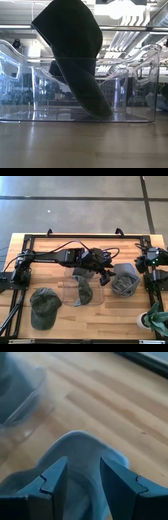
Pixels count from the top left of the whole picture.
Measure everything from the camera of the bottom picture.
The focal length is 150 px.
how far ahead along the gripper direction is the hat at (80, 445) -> roughly 19.3 cm
